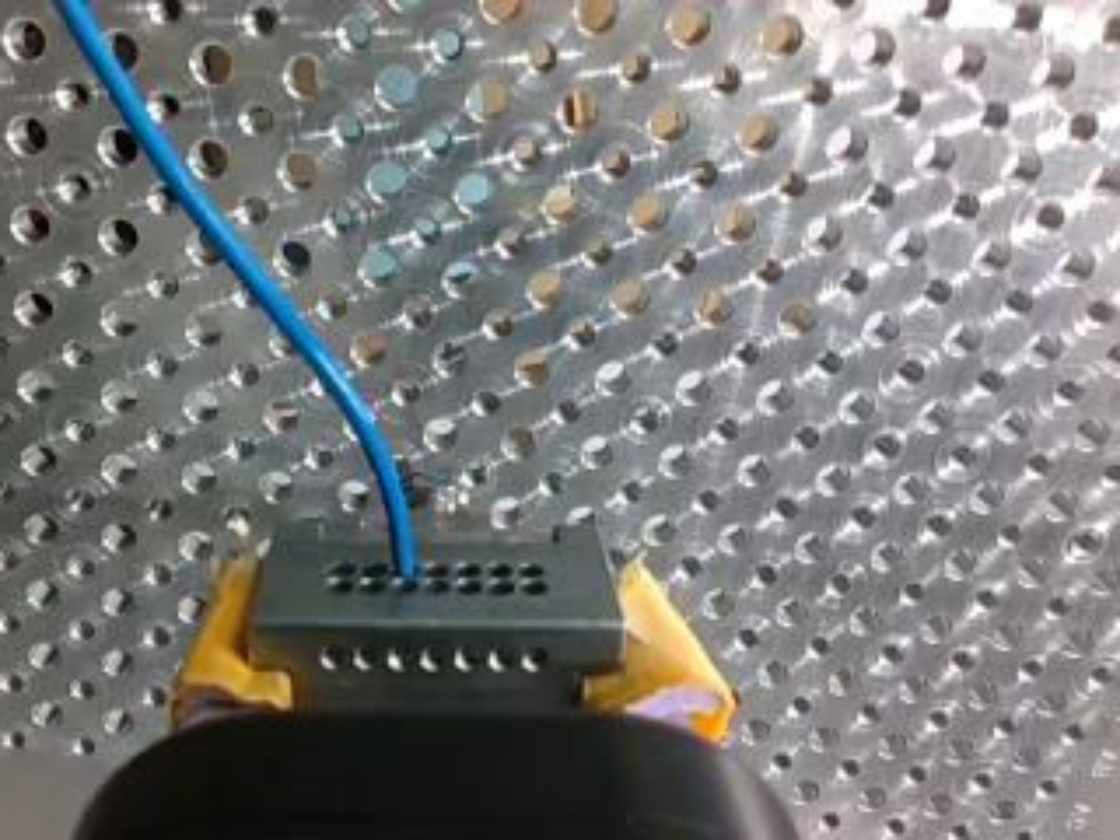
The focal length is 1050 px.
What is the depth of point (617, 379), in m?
0.259
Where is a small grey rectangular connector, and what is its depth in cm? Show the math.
Position in the image: (481, 635)
Endpoints: (253, 615), (621, 619)
Apparent span = √((621 − 253)² + (619 − 615)²) = 368 px
True span ≈ 4.4 cm
Distance from the camera = focal length × true span / apparent span = 1050 × 4.4 / 368 = 12.6 cm
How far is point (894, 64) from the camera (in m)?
0.228
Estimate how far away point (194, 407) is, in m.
0.266
